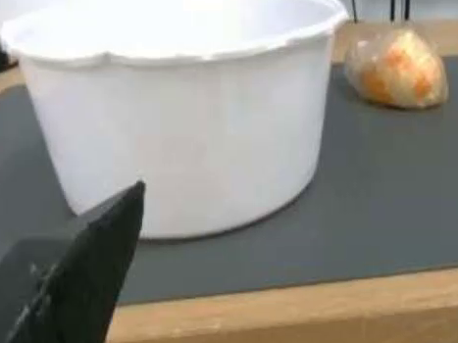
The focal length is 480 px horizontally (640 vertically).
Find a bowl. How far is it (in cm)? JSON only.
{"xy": [183, 100], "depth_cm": 26.8}
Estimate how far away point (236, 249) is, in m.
0.306
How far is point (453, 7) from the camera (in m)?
3.072
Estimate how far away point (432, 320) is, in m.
0.273
